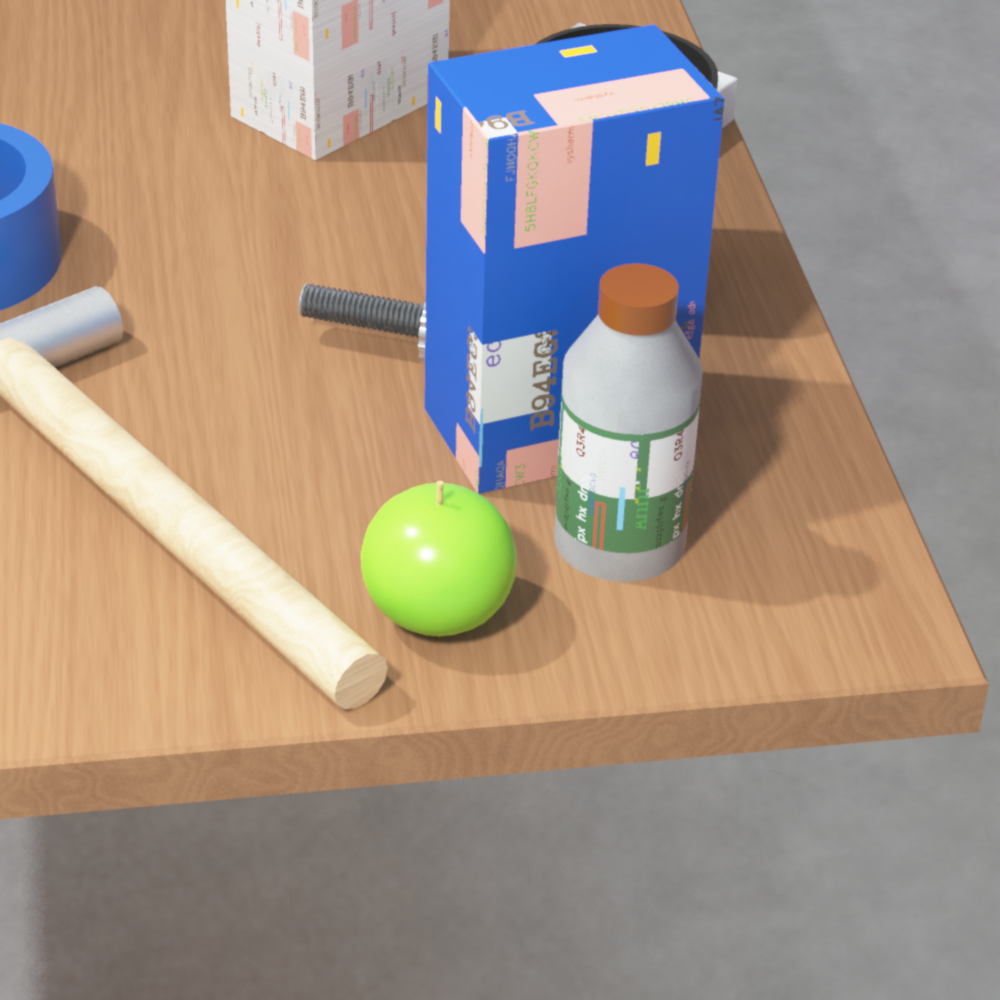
Say which is nearer to the lens: the bottle seen at (628, 432) or the surface at (287, 862). bottle seen at (628, 432)
Is it the case that the box seen at (551, 222) lies farther from the camera than the surface at (103, 53)? Return a boolean. false
Of the surface at (392, 83) and the surface at (399, 639), which lies nearer to the camera? surface at (399, 639)
Determine whether the surface at (714, 594) or the surface at (722, 202) is closer to the camera. surface at (714, 594)
Measure how far the bottle seen at (628, 432) and the box seen at (551, 222) are from each other. Give it in centimeters. Number only. 8.9
Not the pixel distance, the real one: how far is the surface at (103, 53) from the surface at (37, 351) (centimeters)? Number only. 30.5
